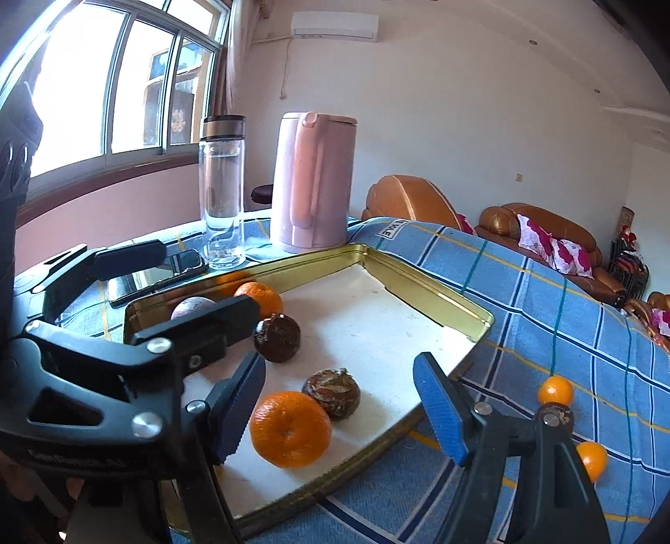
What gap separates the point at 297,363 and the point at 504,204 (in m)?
2.896

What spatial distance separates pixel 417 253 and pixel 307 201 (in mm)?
186

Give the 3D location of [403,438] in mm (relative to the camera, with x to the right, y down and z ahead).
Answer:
(46, 106, 155)

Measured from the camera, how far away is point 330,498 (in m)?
0.114

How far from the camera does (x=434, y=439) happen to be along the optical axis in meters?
0.153

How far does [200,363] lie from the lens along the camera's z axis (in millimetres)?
69

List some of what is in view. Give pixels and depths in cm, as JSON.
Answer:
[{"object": "bright orange mandarin", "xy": [290, 428], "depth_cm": 11.5}]

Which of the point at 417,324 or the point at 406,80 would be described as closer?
the point at 417,324

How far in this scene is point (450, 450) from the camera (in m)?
0.065

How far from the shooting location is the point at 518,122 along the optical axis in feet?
5.802

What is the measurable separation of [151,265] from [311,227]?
0.888ft

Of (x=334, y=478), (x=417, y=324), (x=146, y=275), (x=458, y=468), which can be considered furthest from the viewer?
(x=146, y=275)

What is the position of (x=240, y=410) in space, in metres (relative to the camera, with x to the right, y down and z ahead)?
(-0.035, 0.044, 0.081)

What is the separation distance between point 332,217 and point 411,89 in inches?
91.08

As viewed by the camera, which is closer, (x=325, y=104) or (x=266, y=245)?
(x=266, y=245)

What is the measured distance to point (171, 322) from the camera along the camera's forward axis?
6.9cm

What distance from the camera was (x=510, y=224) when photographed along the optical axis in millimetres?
1966

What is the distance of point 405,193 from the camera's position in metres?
1.241
